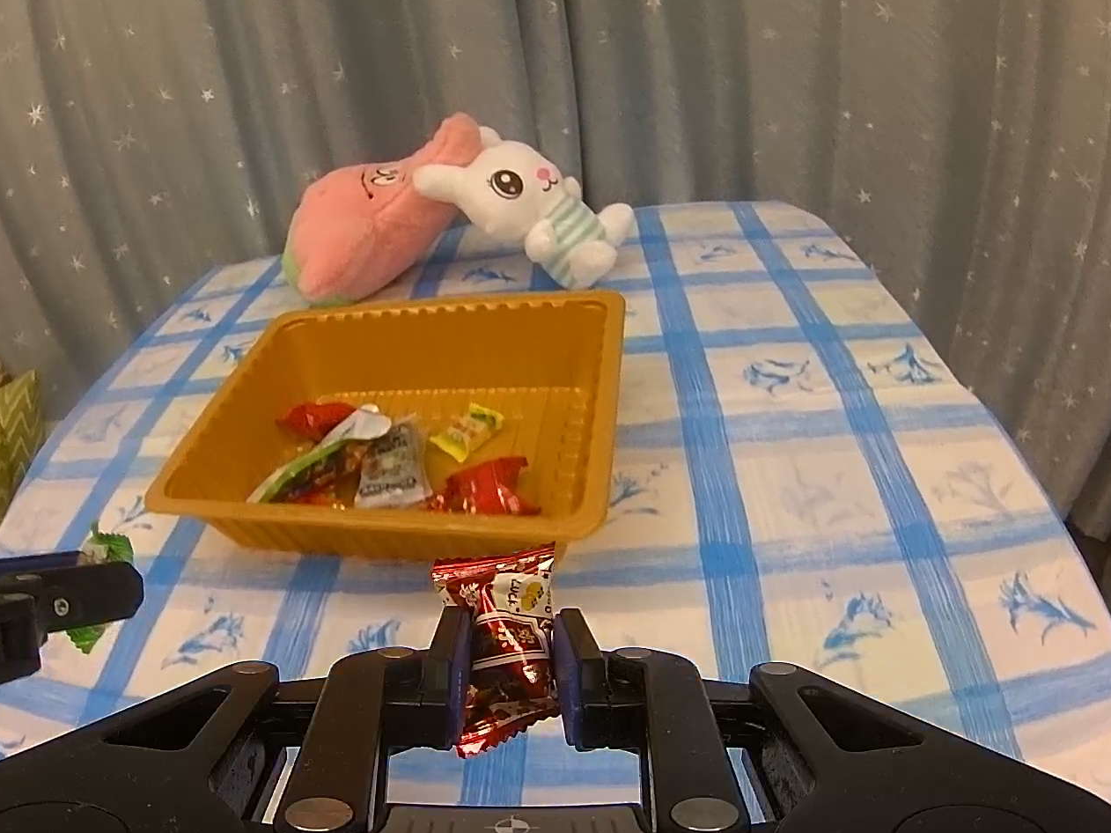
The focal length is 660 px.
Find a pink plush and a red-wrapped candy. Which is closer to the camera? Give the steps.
Pink plush: at (363, 224), depth ≈ 56.6 cm
Red-wrapped candy: at (504, 594), depth ≈ 14.3 cm
Depths: 14.3 < 56.6
Closer: red-wrapped candy
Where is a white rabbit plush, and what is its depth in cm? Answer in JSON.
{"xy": [510, 193], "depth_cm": 52.4}
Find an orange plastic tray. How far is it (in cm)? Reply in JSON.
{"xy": [539, 360], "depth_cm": 45.6}
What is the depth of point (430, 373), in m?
0.480
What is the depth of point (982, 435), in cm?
36.7
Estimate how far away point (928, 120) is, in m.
0.629
